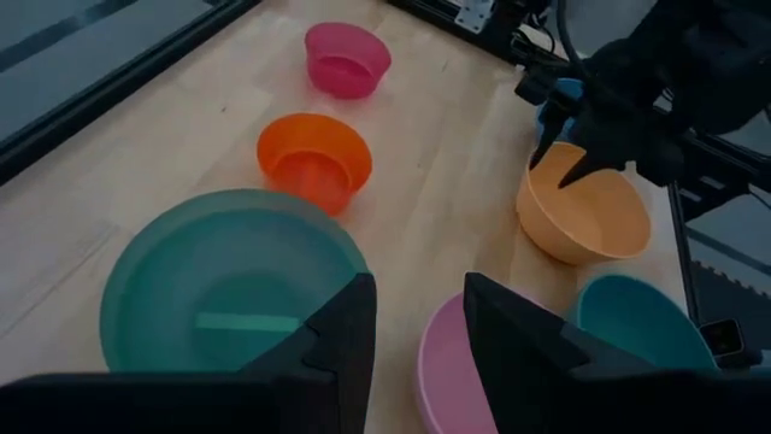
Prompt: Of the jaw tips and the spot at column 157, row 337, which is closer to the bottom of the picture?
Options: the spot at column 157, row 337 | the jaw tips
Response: the spot at column 157, row 337

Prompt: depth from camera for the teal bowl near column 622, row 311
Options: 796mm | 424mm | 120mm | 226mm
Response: 424mm

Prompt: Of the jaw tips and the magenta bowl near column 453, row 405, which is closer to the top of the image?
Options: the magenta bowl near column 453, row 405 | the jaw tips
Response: the jaw tips

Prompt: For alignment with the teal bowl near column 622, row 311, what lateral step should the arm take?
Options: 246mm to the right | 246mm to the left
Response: 246mm to the right

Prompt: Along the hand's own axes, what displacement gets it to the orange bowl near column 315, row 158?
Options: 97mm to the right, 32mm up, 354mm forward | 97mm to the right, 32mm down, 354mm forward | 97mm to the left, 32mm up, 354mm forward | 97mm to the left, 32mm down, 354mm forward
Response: 97mm to the left, 32mm down, 354mm forward

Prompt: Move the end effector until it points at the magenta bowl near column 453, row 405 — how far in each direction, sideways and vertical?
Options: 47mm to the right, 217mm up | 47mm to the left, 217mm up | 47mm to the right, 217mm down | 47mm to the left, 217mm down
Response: 47mm to the right, 217mm down

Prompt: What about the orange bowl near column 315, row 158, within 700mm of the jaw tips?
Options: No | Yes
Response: Yes

